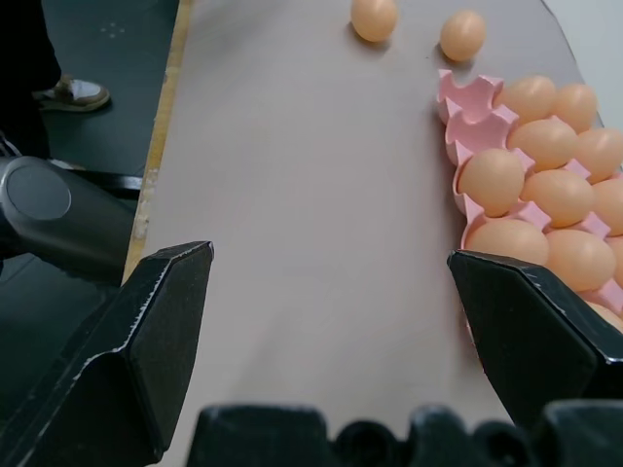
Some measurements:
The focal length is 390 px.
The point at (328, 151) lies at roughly 283 millimetres from the camera.
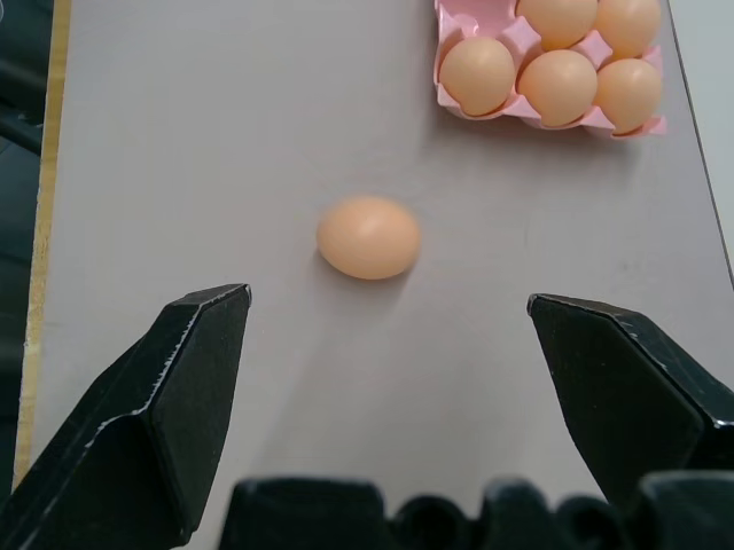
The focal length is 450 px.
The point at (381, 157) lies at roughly 242 millimetres from the camera.
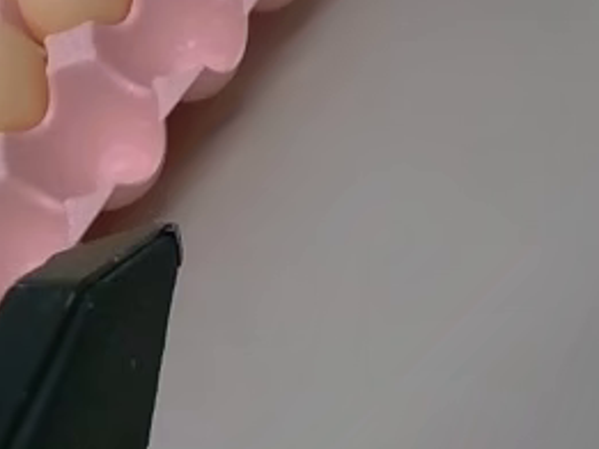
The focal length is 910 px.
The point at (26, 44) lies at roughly 295 millimetres from the camera.
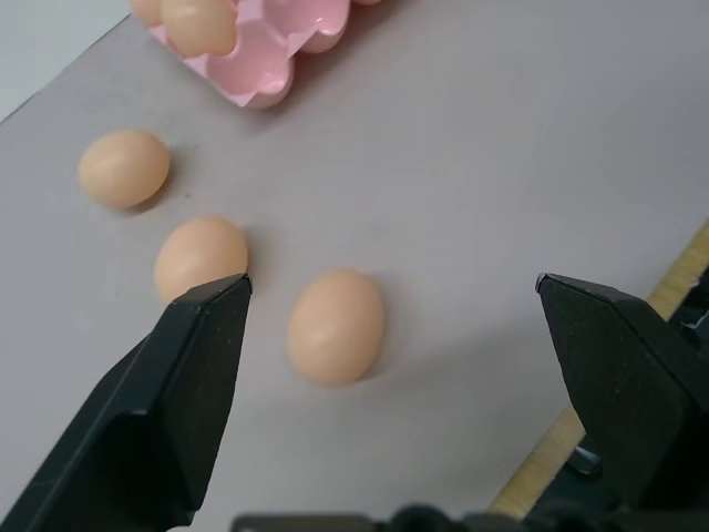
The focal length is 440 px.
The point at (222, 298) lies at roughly 82 millimetres from the camera.
